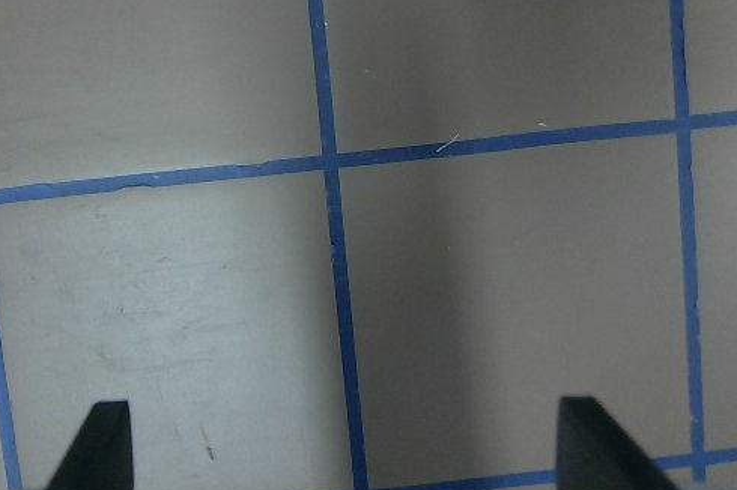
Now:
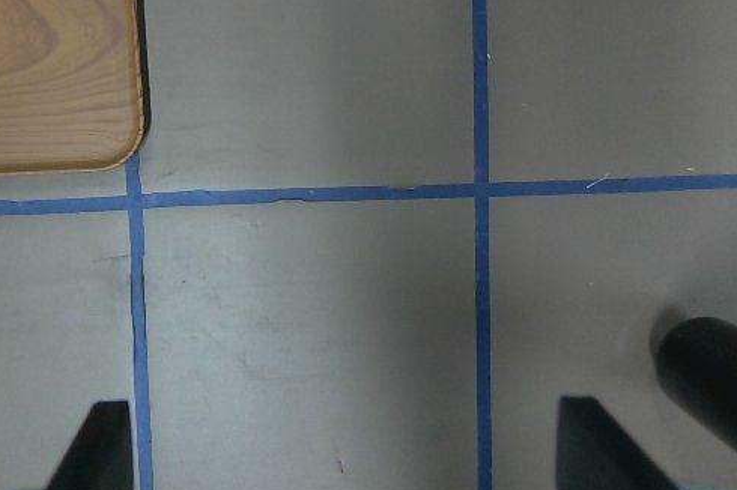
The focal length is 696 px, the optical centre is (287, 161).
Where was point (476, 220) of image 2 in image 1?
[327, 193]
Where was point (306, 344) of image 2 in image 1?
[164, 333]
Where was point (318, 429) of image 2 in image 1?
[184, 417]
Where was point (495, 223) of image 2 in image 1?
[346, 194]
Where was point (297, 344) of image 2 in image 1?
[155, 333]
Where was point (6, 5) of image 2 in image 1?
out of view
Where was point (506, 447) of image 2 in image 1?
[376, 420]
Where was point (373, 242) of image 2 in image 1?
[224, 223]
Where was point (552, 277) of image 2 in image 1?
[409, 245]
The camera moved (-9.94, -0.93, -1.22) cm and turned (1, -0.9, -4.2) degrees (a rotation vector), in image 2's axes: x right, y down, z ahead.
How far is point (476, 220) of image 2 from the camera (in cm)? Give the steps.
Match in image 1: (327, 193)
Lens distortion: small
Without the rotation = (327, 193) rotated by (-1, 0.9, 4.2) degrees = (335, 208)
Parallax in x = 335 − 476 = -141 px
Pixels from centre = 335 − 287 = 48 px
Depth = (focal length × move right − pixels from centre × move ahead) / parallax = (696 × (-9.94) − 48 × (-1.22)) / (-141) = (-6918.24 − (-58.56)) / (-141) = -6859.68 / (-141) = 48.7 cm
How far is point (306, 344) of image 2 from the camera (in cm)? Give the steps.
Match in image 1: (164, 333)
Lens distortion: small
Without the rotation = (164, 333) rotated by (-1, 0.9, 4.2) degrees = (162, 336)
Parallax in x = 162 − 306 = -144 px
Pixels from centre = 162 − 287 = -125 px
Depth = (focal length × move right − pixels from centre × move ahead) / parallax = (696 × (-9.94) − (-125) × (-1.22)) / (-144) = (-6918.24 − 152.5) / (-144) = -7070.74 / (-144) = 49.1 cm
